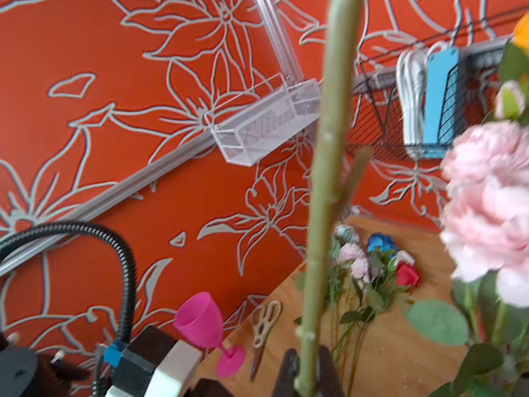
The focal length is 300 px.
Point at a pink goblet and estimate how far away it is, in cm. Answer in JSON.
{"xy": [198, 323], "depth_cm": 60.3}
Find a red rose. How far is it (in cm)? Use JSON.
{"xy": [408, 276], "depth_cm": 65.9}
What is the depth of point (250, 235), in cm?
84.8
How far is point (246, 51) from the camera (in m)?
0.78
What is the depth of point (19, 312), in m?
0.56
